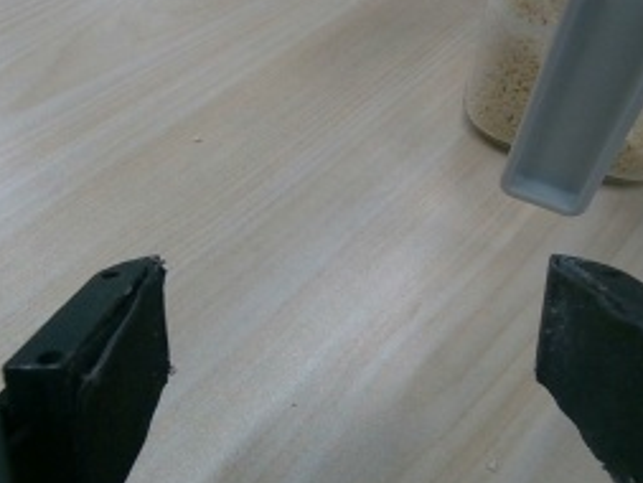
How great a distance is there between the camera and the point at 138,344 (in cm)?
8.2

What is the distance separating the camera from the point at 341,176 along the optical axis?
18.3cm

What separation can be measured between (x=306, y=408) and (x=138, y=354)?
6.6 cm

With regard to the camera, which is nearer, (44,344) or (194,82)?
(44,344)

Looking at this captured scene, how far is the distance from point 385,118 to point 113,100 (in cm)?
10.2

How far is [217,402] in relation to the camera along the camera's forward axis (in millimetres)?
139

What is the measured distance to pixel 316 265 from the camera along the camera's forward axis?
16.3 centimetres

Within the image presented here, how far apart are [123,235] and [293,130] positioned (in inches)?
2.71

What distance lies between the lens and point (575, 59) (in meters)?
0.12

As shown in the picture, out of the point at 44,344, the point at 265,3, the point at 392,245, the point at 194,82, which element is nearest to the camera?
the point at 44,344

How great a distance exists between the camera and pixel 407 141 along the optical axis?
0.19 meters

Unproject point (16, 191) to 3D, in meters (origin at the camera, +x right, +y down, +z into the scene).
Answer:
(-0.101, -0.016, 0.180)

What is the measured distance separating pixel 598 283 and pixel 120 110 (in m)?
0.18

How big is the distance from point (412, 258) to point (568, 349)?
76 mm

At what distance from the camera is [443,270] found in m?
0.16

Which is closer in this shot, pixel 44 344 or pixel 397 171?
pixel 44 344

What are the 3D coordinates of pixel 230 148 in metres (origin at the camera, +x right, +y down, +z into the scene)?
(-0.032, -0.032, 0.192)

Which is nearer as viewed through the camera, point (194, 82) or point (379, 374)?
point (379, 374)

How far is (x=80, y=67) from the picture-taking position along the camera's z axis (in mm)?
219

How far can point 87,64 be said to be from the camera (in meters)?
0.22

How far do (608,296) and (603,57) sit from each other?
6.0 cm

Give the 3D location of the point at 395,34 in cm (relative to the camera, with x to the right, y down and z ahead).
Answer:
(3.0, -8.6, 23.0)

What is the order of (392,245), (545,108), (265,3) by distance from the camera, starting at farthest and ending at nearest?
(265,3), (392,245), (545,108)
